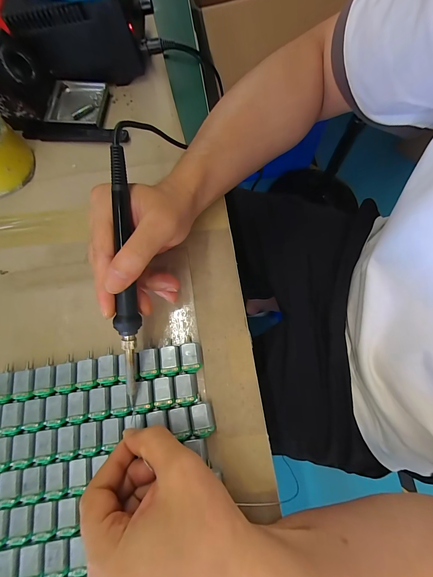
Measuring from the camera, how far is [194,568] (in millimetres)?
144

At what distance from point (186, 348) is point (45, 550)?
0.187m

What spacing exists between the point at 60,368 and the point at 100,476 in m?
0.105

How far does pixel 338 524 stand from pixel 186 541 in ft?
0.437

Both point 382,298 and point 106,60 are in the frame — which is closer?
point 382,298

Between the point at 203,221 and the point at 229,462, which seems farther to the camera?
the point at 203,221

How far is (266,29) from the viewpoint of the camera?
0.665m

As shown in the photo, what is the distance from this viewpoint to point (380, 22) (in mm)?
220

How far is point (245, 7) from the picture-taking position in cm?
57.9

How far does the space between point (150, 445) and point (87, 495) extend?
0.047m

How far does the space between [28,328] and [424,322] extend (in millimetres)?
408

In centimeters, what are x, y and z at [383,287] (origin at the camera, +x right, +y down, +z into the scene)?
(18.4, -0.1, 28.7)

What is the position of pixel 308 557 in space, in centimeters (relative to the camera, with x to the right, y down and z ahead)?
(6.1, 17.8, 17.2)

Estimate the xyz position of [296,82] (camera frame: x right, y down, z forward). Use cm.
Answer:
(8.5, -22.1, 27.8)

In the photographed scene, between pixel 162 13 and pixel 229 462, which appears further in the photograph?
pixel 162 13

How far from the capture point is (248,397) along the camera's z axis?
9.69 inches

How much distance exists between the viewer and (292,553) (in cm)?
16.8

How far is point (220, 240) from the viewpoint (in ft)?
0.959

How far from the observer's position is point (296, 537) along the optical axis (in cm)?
18.5

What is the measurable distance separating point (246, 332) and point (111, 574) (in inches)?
7.30

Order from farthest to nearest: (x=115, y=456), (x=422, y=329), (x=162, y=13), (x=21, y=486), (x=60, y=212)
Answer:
1. (x=162, y=13)
2. (x=60, y=212)
3. (x=422, y=329)
4. (x=21, y=486)
5. (x=115, y=456)

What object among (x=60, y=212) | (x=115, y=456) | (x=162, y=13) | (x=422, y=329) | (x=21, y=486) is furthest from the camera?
(x=162, y=13)

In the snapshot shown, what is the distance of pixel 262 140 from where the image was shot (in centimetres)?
28.4
